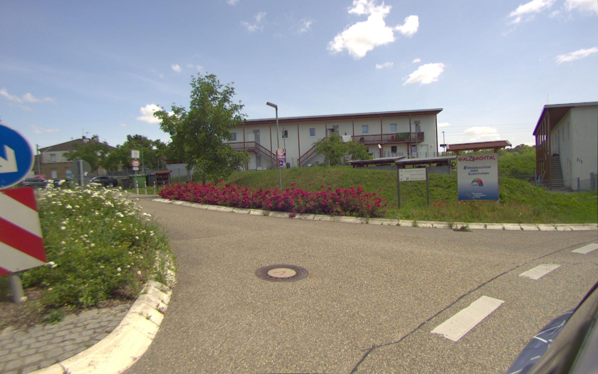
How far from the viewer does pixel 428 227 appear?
9.42 meters

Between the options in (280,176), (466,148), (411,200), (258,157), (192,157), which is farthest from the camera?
(258,157)

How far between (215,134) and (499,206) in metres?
16.9

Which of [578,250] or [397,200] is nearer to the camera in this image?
[578,250]

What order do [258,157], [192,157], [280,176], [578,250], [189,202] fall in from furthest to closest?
[258,157] > [192,157] > [280,176] > [189,202] > [578,250]

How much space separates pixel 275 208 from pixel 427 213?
5.76 m

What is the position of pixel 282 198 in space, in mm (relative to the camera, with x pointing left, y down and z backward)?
(512, 568, -12318)

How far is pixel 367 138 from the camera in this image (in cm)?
4137

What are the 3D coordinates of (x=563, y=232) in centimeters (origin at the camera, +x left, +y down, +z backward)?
(-750, 133, -865)

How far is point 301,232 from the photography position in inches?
328

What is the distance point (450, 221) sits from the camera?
9.66m

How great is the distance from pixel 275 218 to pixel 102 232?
7.01 metres

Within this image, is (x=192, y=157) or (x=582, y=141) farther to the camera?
(x=582, y=141)

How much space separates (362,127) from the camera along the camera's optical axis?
4140 cm

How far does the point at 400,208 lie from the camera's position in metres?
11.9

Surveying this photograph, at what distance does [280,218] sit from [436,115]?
120ft

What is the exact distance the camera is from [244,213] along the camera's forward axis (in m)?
12.5

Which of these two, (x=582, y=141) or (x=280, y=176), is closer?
(x=280, y=176)

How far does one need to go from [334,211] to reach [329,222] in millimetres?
859

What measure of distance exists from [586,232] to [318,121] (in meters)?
34.7

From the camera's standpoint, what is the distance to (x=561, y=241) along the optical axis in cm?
762

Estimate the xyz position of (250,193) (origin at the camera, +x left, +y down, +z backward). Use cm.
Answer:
(210, 46, -1466)

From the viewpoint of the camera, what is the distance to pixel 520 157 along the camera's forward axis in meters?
48.6
